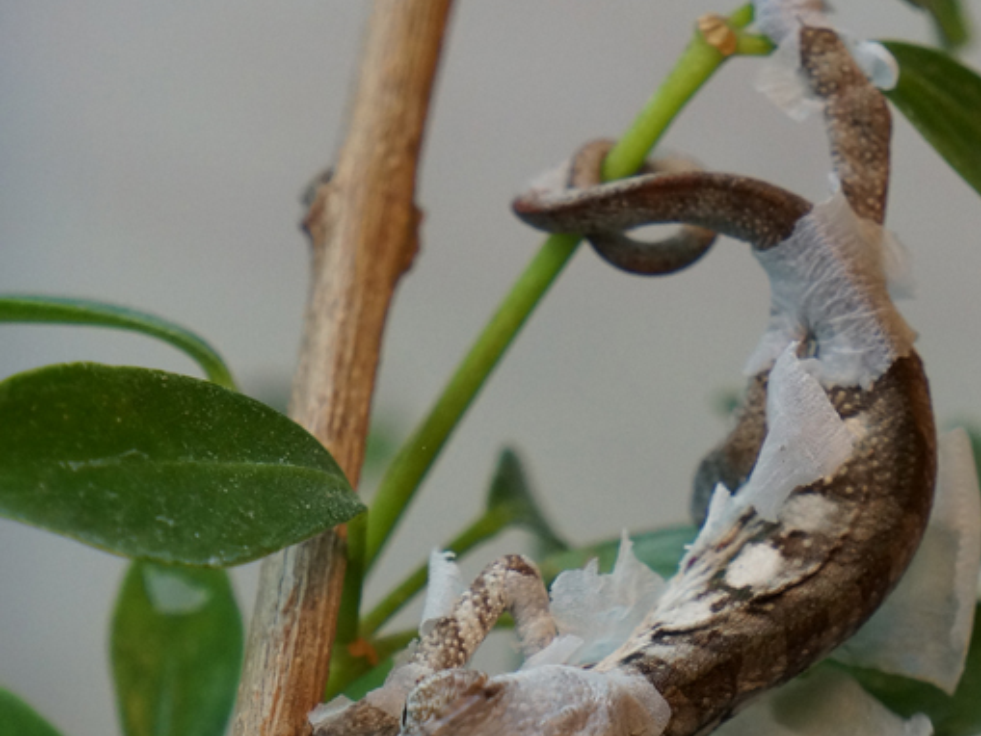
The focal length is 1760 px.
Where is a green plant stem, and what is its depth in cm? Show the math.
Pixel: (529, 299)
Endpoints: (367, 557), (744, 10)
Apparent size = sqrt((744 - 367)^2 + (557 - 10)^2) = 664 px
Physical size ≈ 5.3 cm
Distance = focal length * physical size / apparent size = 1760 * 5.3 / 664 = 14.0 cm
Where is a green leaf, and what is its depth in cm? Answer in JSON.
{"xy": [174, 673], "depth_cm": 15.5}
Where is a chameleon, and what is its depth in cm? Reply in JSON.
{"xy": [742, 565], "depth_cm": 13.7}
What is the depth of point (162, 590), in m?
0.157
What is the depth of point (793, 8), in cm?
15.4
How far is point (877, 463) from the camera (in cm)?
13.8
